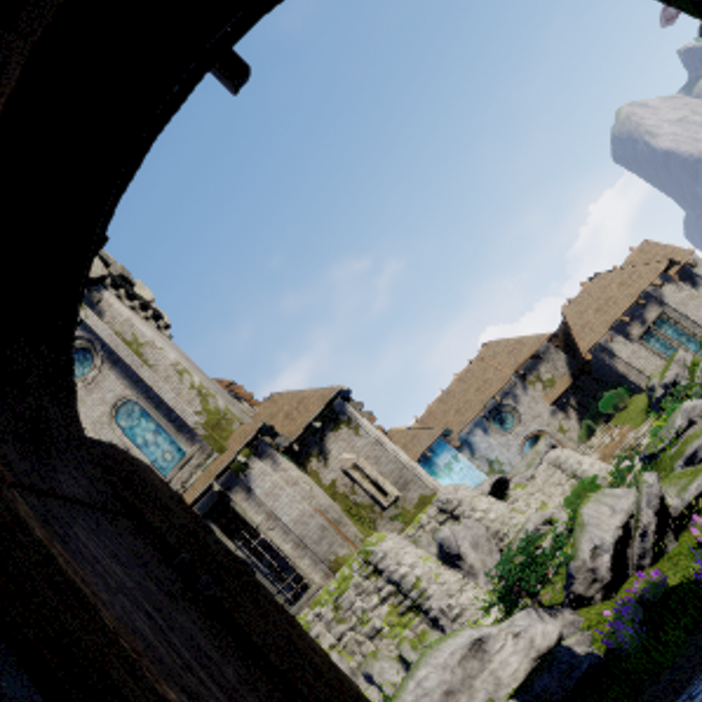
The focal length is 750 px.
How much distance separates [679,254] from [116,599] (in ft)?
167

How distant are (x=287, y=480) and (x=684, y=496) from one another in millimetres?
13864

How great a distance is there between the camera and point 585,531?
16072 mm

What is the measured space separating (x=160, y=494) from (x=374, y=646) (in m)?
23.3

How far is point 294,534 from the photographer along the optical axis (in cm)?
2549

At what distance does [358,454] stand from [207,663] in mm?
28463

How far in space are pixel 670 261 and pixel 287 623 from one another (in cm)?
4638

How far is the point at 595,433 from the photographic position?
143 ft

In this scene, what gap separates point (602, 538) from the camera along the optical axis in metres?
15.6

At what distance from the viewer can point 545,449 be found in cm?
3421

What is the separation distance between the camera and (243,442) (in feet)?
88.7

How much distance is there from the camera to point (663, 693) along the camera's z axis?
31.0 feet

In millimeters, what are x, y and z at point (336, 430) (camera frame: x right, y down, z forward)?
(-672, 3386, 29873)

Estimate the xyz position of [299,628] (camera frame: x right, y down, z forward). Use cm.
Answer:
(-10, 53, 135)

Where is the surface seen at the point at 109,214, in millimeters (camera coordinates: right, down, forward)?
(-611, -326, 1885)

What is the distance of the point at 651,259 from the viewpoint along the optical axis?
4872 centimetres

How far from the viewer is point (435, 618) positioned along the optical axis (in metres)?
22.2
